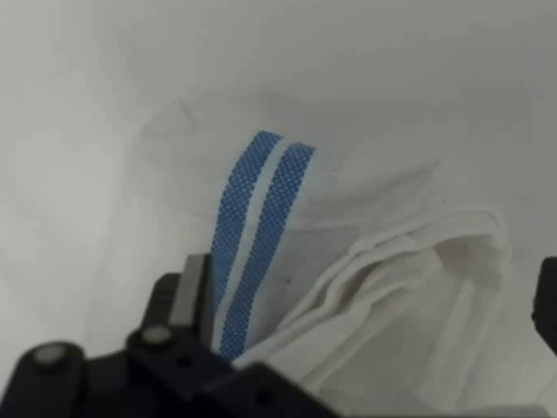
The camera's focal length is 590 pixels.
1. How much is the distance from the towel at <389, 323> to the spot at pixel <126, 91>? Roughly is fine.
They're about 140 mm apart.
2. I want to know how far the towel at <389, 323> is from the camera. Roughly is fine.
Roughly 231 mm.
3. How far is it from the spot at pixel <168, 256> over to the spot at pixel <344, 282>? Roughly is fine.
Just about 75 mm.
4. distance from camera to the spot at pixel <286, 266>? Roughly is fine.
Approximately 245 mm.
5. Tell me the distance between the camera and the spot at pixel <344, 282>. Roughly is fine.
I'd estimate 223 mm.
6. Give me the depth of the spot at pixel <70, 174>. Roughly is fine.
The depth is 252 mm.
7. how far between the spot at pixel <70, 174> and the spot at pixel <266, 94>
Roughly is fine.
Roughly 91 mm in a straight line.
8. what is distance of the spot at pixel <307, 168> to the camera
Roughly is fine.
240 mm, roughly.
